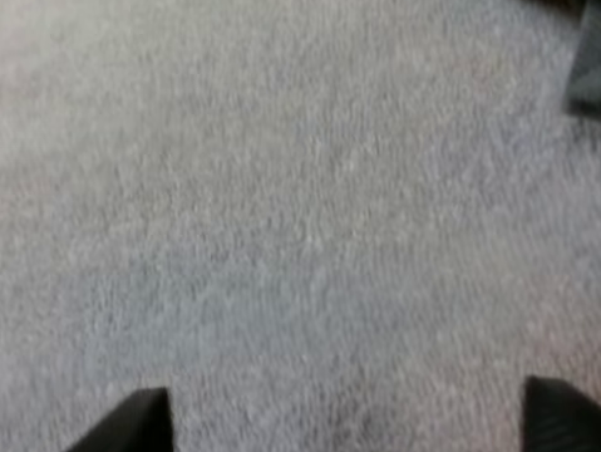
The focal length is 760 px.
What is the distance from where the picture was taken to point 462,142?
0.838 feet

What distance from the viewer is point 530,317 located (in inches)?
8.43

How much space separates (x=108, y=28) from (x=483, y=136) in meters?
0.19

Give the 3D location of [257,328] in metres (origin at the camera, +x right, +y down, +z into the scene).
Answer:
(-0.014, 0.032, 0.241)

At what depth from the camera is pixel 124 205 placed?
28.9 centimetres

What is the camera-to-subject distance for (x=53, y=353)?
10.27 inches

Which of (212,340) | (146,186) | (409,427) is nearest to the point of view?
(409,427)

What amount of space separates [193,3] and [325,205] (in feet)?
0.45

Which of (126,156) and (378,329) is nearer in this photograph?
(378,329)

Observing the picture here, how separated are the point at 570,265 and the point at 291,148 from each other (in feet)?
0.35

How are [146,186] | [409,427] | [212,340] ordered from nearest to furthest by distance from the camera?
[409,427], [212,340], [146,186]

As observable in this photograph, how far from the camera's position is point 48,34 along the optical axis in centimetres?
36.7

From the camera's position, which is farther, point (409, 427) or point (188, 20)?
point (188, 20)

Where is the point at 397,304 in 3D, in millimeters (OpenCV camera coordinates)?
(29, 24, 230)

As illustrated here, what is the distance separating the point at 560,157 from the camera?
24.0 cm

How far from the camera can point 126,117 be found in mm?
317

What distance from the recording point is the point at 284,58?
0.31 metres

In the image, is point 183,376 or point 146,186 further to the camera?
point 146,186

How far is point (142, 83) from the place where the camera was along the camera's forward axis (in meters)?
0.33

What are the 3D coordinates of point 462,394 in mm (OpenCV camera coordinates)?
(44, 46, 208)

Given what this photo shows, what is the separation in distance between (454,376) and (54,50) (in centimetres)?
24.6

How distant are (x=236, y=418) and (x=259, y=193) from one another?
0.272ft
